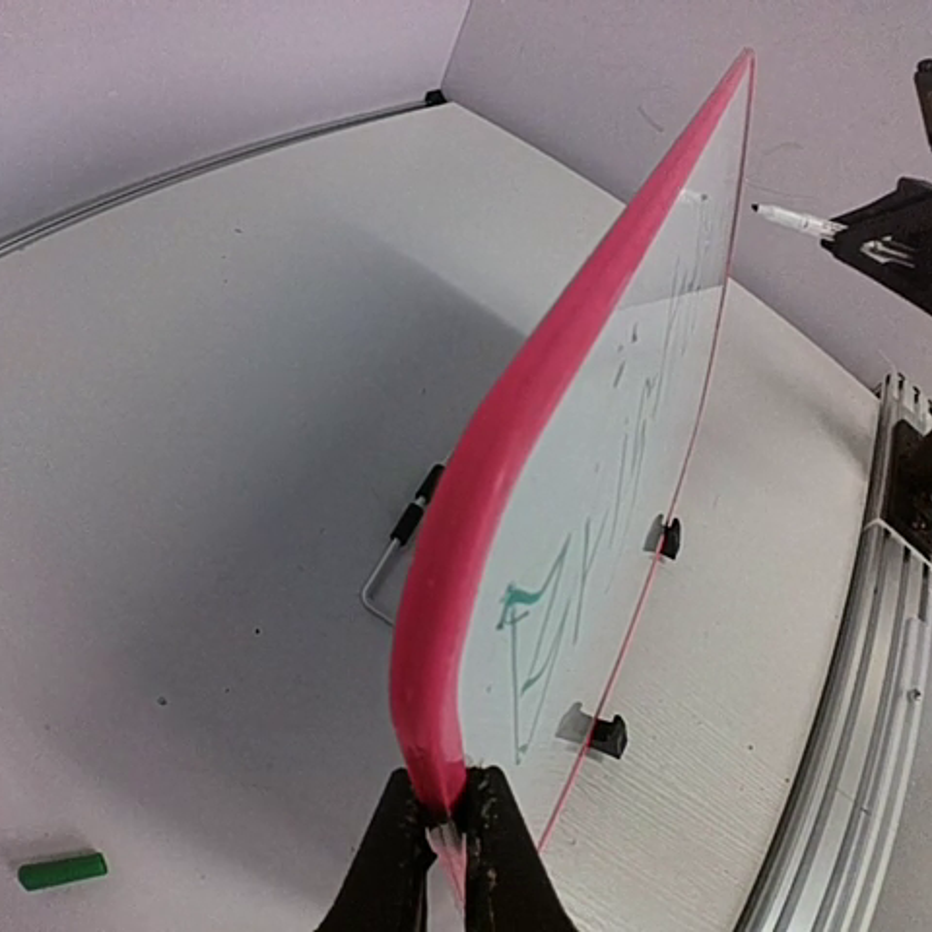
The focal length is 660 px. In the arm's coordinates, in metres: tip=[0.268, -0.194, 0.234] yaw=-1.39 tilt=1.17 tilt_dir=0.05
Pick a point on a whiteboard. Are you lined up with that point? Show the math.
Whiteboard: pixel (554, 412)
Going straight down, the gripper lands at: (315, 873)
Error right in the picture ≈ -0.004 m
Error up in the picture ≈ 0.028 m
Picture right, in the arm's axes = (cos(yaw), sin(yaw)) = (cos(-1.39), sin(-1.39)) = (0.180, -0.984)
Picture up, in the arm's axes = (-sin(yaw), cos(yaw)) = (0.984, 0.180)
Move = error right · picture right + error up · picture up = -0.004 · (0.180, -0.984) + 0.028 · (0.984, 0.180) = (0.027, 0.009) m
New position = tip + move = (0.268, -0.194) + (0.027, 0.009) = (0.295, -0.185) m
Length of the move = √(0.027² + 0.009²) = 0.028 m
Lined up (within 0.02 m)? 0.028 ≥ 0.02, so no
